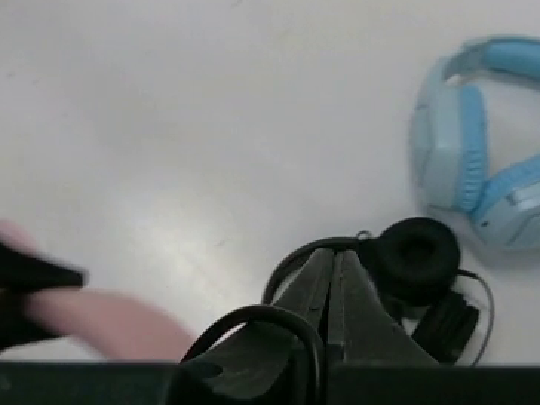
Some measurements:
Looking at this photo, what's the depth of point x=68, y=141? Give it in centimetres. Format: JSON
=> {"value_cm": 55.8}
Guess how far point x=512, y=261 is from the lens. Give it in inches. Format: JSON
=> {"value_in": 18.6}
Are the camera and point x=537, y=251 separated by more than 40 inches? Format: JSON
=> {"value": false}
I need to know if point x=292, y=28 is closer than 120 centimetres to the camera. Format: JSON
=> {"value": true}
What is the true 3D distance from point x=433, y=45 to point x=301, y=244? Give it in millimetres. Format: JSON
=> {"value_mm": 249}
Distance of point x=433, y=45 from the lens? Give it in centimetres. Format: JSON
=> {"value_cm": 57.0}
